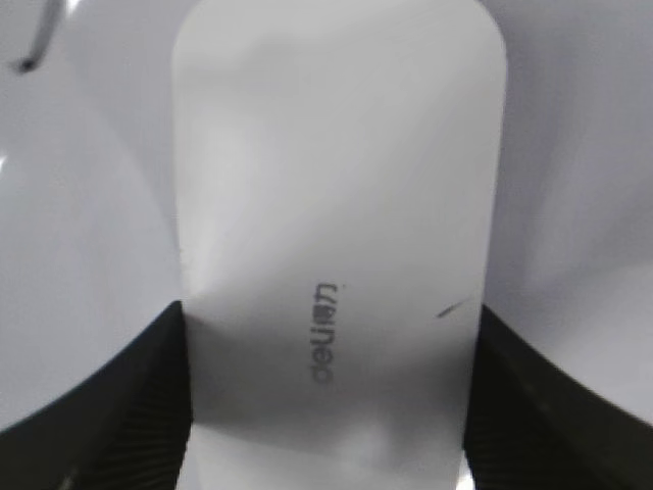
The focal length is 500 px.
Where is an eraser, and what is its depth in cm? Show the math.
Location: (337, 204)
Edge pixels: (181, 244), (488, 244)
Apparent size = 488 - 181 = 307 px
Real size ~ 5.9 cm
Distance = focal length * real size / apparent size = 500 * 5.9 / 307 = 9.6 cm
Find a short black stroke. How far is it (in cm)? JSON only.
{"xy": [35, 45], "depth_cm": 12.4}
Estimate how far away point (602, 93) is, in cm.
11.6
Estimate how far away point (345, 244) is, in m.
0.09
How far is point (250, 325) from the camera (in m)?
0.10
